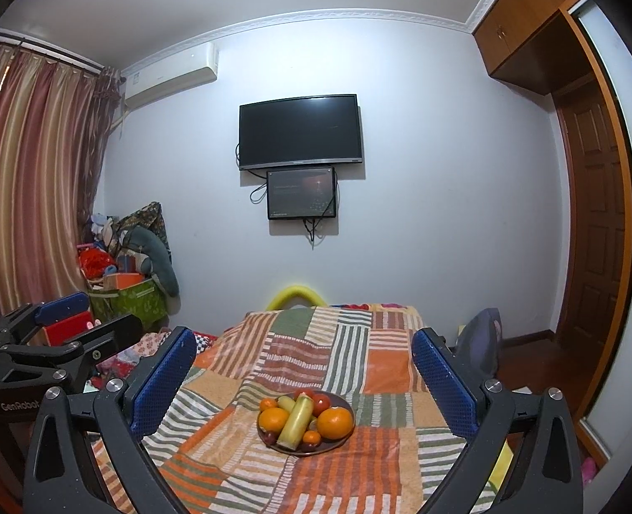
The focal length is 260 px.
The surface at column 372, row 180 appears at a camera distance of 57 in.
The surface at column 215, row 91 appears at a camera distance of 56 in.
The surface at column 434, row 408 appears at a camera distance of 17 in.
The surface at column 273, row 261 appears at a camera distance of 62 in.
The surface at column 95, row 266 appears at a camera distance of 49 in.
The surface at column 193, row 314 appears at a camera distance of 66 in.
